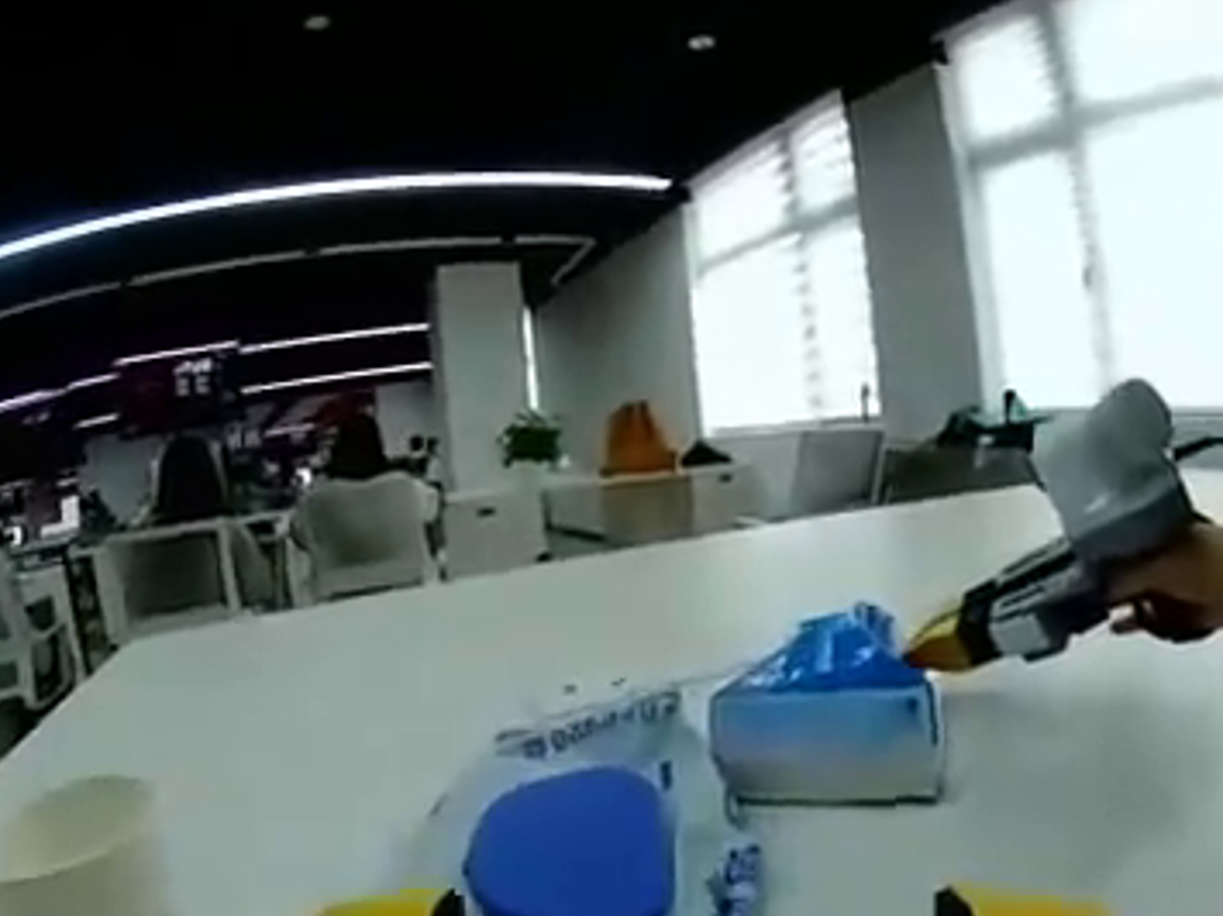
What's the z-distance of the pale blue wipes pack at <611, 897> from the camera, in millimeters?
Estimated at 228mm.
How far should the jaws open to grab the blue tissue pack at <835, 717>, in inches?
4.0in, roughly.
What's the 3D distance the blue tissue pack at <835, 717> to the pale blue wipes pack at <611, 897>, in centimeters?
Around 12.9cm.
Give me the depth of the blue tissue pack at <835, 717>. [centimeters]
Somewhere near 31.2cm.
